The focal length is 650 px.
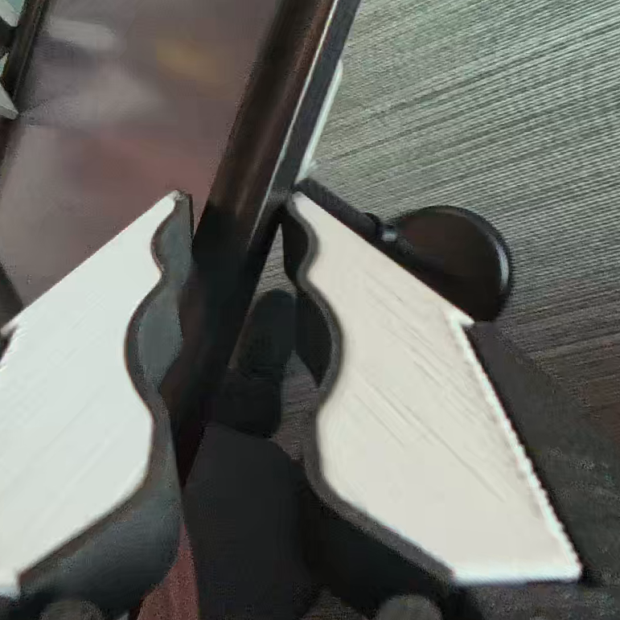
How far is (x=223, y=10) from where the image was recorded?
0.17 m

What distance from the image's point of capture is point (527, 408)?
8.7 cm

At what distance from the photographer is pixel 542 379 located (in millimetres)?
92

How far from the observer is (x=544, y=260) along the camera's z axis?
114.3 cm

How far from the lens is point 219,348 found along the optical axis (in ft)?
0.45

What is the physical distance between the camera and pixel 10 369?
0.08 m

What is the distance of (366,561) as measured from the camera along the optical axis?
0.238 ft
